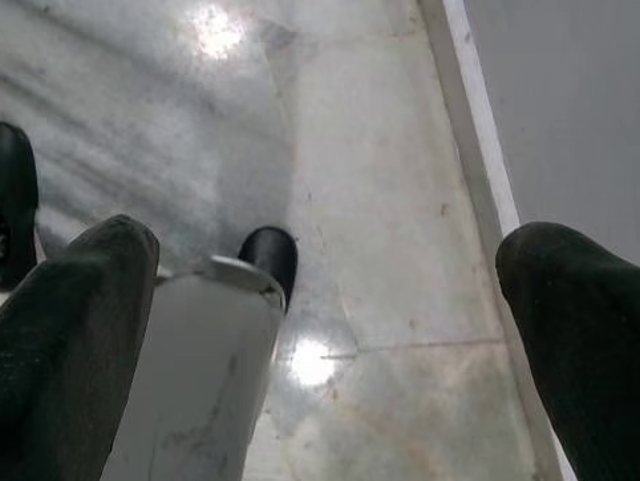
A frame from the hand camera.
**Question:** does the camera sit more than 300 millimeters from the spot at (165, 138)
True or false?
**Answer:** true

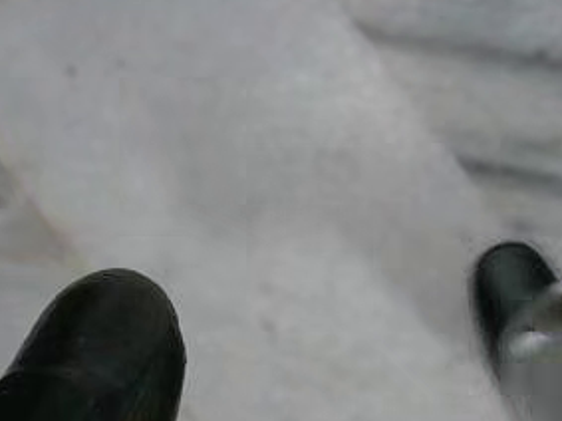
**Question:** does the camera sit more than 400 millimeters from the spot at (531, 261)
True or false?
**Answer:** true

